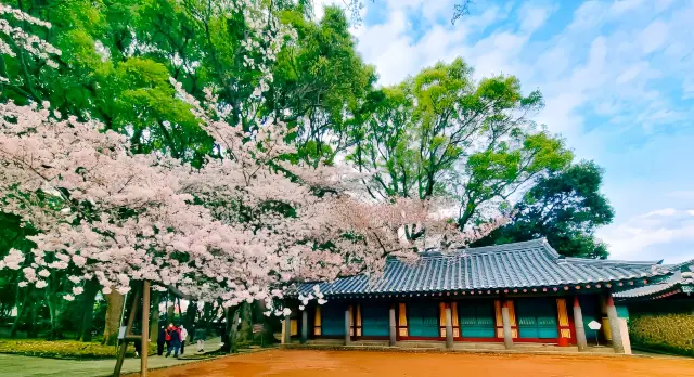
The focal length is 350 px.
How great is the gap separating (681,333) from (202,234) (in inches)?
722

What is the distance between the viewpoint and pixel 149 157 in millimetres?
12234

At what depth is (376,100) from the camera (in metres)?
22.0

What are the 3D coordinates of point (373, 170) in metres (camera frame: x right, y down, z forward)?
(1.82, -1.23, 24.17)

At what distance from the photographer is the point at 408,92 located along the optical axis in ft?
77.3

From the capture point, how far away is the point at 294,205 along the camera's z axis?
16281 mm

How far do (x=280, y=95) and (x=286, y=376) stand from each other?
40.9 ft

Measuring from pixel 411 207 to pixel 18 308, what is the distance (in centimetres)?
2864

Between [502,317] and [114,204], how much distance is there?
15.9 meters

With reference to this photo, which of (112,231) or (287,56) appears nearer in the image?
(112,231)

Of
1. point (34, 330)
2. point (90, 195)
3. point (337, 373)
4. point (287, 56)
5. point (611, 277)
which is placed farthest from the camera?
point (34, 330)

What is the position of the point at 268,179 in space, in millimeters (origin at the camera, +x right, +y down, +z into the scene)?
(-3127, -367, 14031)

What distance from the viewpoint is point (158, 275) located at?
9.60 metres

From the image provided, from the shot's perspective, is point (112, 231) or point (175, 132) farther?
point (175, 132)

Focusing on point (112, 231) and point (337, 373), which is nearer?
point (112, 231)

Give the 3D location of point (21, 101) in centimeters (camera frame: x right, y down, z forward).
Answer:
(-1202, -322, 1302)

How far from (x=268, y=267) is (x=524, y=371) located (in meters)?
8.73

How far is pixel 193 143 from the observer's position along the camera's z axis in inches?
641

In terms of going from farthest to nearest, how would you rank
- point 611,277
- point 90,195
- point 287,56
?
point 287,56 → point 611,277 → point 90,195

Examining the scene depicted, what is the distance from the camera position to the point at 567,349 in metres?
14.8

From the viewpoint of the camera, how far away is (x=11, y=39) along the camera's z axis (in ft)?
36.0

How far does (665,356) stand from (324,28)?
19.3 metres

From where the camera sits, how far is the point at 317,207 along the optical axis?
16266 mm
